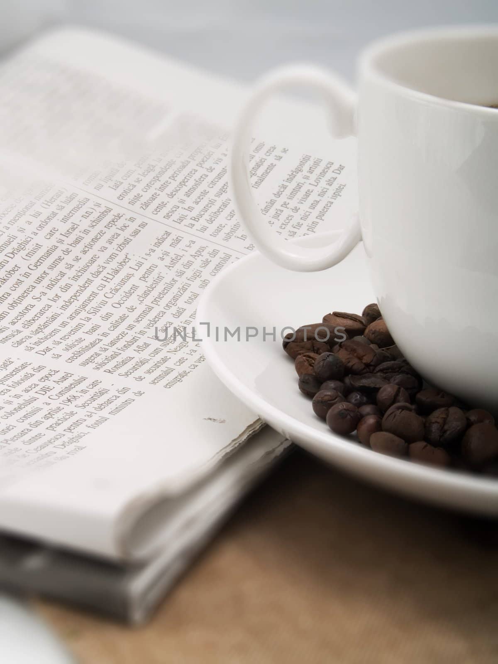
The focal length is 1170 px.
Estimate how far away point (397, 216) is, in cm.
24.9
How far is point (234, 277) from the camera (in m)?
0.299
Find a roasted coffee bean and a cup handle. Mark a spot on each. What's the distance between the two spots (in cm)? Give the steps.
Roasted coffee bean: pixel (317, 333), depth ≈ 28.2 cm
Cup handle: pixel (242, 169), depth ≈ 27.0 cm
Gap across the image ≈ 4.2 cm
Depth gap = 28.2 − 27.0 = 1.2 cm
Distance = √(gap across the image² + depth gap²) = √(4.2² + 1.2²) = 4.4 cm
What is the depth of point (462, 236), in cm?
24.1
